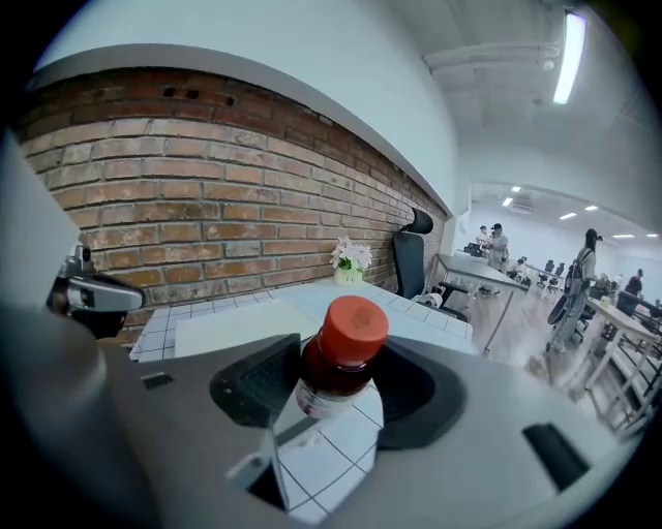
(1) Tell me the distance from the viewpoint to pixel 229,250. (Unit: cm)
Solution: 43.6 cm.
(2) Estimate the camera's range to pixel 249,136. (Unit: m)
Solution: Estimated at 0.380 m.
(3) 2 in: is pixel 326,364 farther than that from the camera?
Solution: yes
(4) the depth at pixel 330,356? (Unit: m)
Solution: Pixel 330,356 sits about 0.084 m away.
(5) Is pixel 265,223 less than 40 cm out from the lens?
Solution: no
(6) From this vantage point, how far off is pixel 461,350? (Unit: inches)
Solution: It's roughly 11.9 in from the lens.
